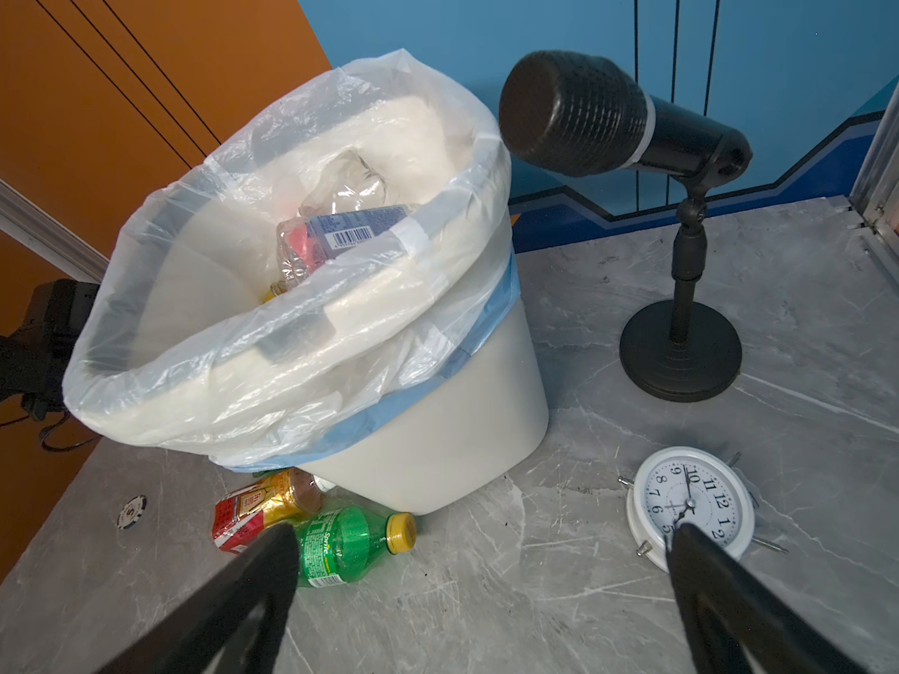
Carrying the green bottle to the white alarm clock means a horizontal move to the right in the frame.
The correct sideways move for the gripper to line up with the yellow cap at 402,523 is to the left.
